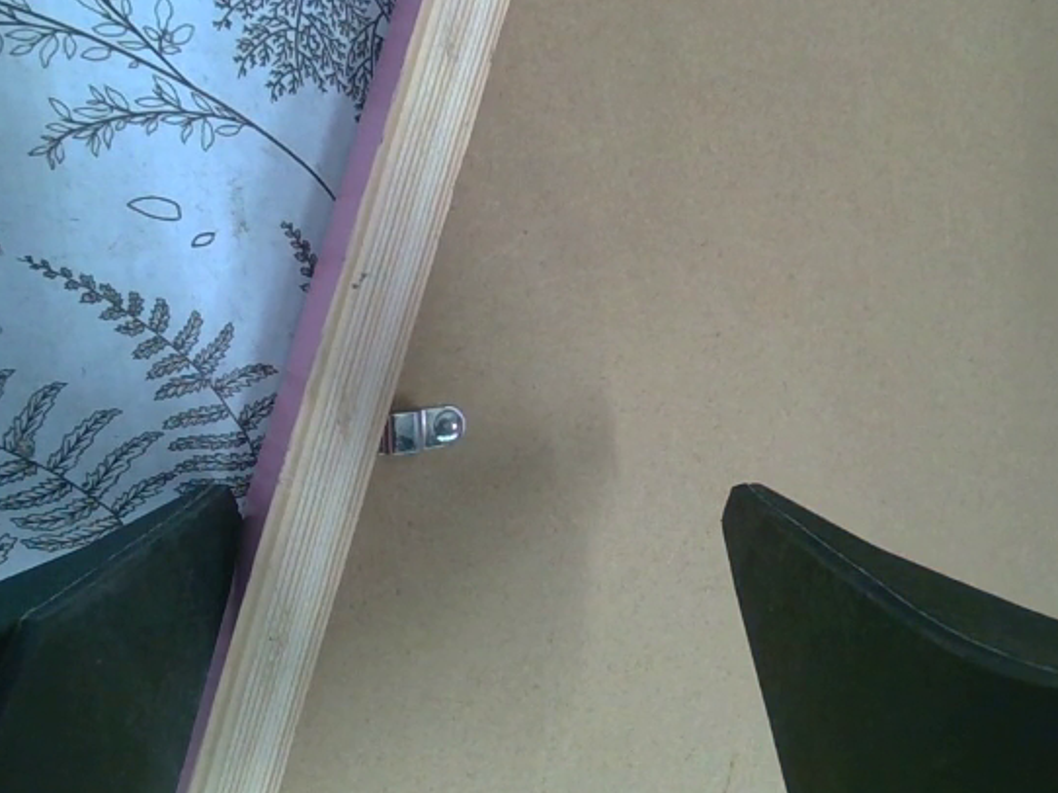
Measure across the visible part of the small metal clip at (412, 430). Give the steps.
True size: about 1.6 cm
Endpoints: (383, 435), (462, 424)
Apparent size = sqrt((462 - 383)^2 + (435 - 424)^2) = 80 px
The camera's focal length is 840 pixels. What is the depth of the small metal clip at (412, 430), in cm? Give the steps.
Depth = focal length * true size / apparent size = 840 * 1.6 / 80 = 16.8 cm
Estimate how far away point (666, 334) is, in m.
0.19
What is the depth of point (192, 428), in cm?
15.1
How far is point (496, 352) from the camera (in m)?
0.17
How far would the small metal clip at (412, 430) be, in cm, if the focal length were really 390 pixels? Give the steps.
Depth = focal length * true size / apparent size = 390 * 1.6 / 80 = 7.8 cm
